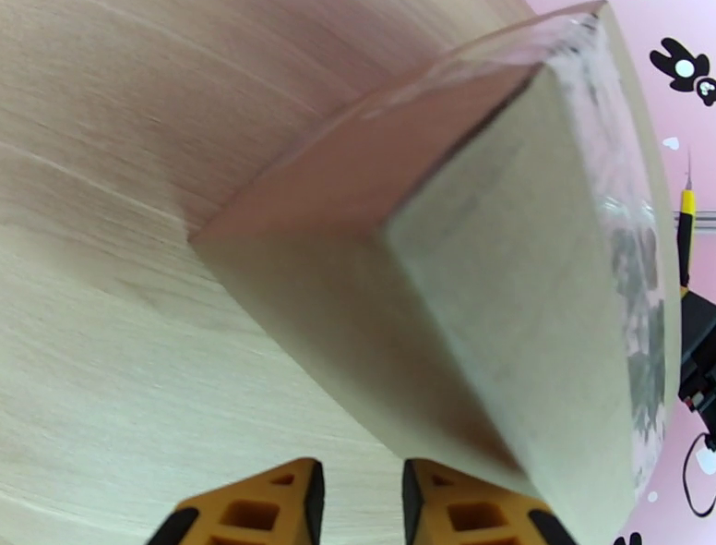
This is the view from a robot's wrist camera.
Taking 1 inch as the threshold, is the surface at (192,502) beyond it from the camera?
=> Yes.
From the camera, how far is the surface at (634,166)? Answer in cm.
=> 8.3 centimeters.
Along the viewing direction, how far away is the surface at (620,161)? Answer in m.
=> 0.075 meters.
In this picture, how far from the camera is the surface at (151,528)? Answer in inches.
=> 6.2 inches.
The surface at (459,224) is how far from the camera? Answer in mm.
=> 49 millimeters.
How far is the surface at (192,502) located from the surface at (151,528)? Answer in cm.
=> 16.1 centimeters.
